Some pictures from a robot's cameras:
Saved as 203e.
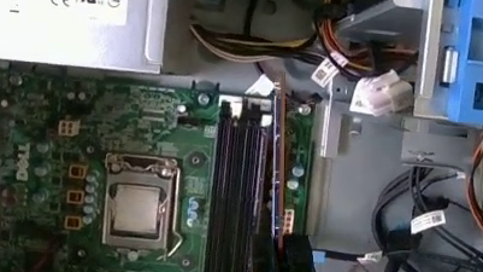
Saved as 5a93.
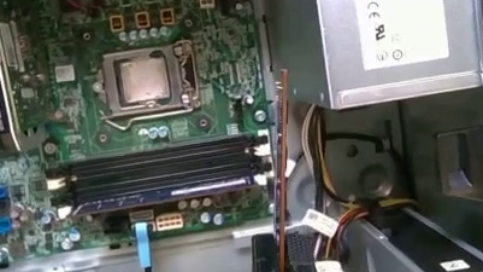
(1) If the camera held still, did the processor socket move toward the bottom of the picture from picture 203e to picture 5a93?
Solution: no
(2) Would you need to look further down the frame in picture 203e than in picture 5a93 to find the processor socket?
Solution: yes
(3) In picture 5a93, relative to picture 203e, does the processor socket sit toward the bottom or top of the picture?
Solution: top
